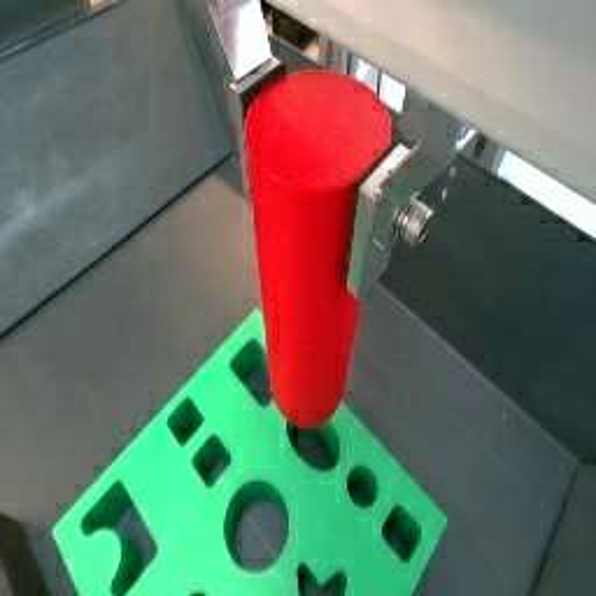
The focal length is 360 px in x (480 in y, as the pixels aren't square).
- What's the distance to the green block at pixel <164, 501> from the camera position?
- 30.2 cm
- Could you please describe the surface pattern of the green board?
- Plain green with variously shaped cutouts
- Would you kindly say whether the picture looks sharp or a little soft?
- A little soft and low-resolution
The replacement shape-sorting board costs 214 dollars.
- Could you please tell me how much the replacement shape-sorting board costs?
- 214 dollars
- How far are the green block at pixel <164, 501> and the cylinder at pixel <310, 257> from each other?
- 24.9 cm
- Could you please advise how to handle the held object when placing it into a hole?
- Keep it upright, align it, and lower it gently
